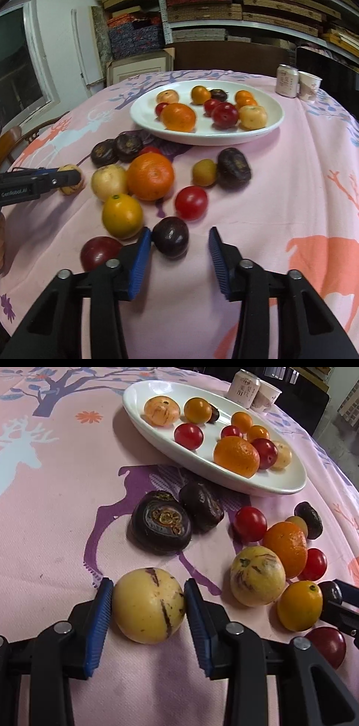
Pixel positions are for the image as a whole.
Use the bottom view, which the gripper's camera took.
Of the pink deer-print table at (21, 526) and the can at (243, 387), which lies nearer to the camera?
The pink deer-print table
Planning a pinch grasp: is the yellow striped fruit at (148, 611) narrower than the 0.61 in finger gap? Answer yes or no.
No
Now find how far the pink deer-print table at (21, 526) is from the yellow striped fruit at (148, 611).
10.3 cm
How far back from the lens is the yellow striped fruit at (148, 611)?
10.1 cm
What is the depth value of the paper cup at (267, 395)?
43.8 cm
